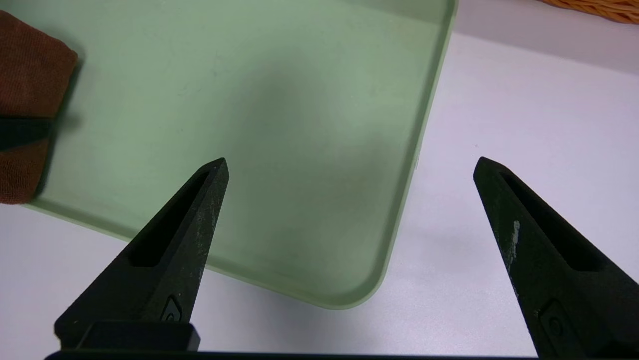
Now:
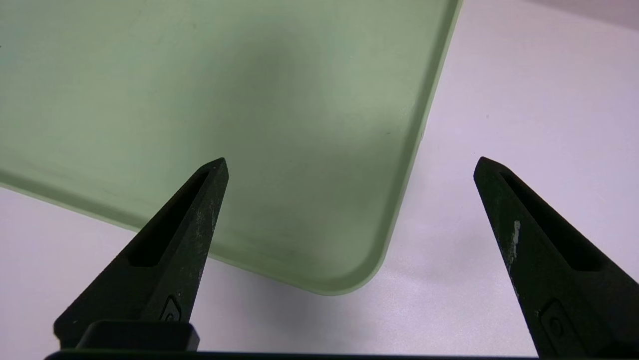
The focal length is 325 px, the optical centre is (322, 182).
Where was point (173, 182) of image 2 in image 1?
hidden
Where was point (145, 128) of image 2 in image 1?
[166, 157]
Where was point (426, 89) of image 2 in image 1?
[419, 119]
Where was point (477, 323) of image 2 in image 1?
[475, 336]
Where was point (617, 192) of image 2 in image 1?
[601, 209]
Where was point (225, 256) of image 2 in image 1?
[237, 273]
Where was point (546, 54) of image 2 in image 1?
[528, 84]
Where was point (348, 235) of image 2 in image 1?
[351, 253]
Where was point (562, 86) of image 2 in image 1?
[545, 113]
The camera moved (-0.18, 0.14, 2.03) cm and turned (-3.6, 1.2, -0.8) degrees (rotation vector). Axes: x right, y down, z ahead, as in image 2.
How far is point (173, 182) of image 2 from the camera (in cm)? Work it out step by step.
Match in image 1: hidden, so can't triangulate
Depth ≈ 21.5 cm
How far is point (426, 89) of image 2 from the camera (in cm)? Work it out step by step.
Match in image 1: (419, 119)
Lens distortion: small
Without the rotation = (419, 119) rotated by (3.6, -1.2, 0.8) degrees = (414, 99)
Shift in x = 414 - 426 = -12 px
Pixels from centre = 414 - 322 = 92 px
Depth = (focal length * move right - pixels from centre * move ahead) / shift = (325 * (-0.18) - 92 * 2.03) / (-12) = (-58.5 - 186.76) / (-12) = -245.26 / (-12) = 20.4 cm
